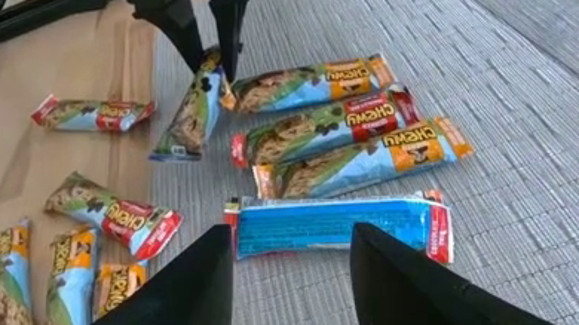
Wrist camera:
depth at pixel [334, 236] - 0.274 meters.
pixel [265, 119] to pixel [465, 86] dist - 0.148 meters.
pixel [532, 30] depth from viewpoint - 0.375 meters.
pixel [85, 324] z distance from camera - 0.278 meters.
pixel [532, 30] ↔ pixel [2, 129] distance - 0.500 meters.
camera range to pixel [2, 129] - 0.480 meters.
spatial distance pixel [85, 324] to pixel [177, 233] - 0.081 meters.
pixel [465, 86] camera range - 0.352 meters.
